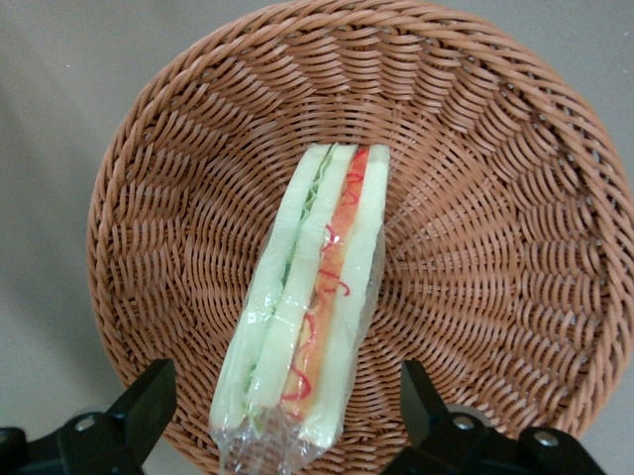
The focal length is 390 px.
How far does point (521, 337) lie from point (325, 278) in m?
0.141

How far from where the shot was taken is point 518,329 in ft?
0.766

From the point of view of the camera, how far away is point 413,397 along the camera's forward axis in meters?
0.125

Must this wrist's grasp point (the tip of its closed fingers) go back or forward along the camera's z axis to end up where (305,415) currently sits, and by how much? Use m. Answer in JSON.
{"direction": "back", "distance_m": 0.023}

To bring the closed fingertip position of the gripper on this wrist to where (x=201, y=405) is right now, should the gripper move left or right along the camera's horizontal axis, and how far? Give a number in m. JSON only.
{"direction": "left", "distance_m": 0.067}

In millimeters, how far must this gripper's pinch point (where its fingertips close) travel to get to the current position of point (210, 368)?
129

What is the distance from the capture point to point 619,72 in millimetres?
208

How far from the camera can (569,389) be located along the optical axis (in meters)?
0.200

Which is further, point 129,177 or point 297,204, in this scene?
point 129,177

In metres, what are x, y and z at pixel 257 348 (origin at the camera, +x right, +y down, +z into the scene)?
(-0.025, 0.042, 0.152)

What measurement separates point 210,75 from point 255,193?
74 millimetres

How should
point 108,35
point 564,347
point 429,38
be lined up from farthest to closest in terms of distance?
point 108,35
point 564,347
point 429,38

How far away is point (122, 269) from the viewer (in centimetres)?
23.4

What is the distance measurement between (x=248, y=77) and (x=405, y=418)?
0.181 metres

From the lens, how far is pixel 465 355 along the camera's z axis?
243 mm

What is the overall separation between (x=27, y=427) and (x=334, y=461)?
0.903 feet

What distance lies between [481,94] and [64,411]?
1.276 feet

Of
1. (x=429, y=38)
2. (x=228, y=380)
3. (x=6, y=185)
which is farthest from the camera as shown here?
(x=6, y=185)

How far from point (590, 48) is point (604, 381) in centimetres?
17.5

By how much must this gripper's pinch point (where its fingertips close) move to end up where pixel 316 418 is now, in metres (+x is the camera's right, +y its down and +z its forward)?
(0.011, 0.012, -0.022)

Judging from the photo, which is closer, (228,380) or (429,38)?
(228,380)

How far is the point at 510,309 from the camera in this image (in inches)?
9.24

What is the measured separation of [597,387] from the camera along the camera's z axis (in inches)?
7.51

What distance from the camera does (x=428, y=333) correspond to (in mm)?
244

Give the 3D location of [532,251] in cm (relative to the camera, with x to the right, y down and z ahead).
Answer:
(12.2, 0.5, 22.0)

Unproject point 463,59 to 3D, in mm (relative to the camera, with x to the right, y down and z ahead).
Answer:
(67, -86, 179)
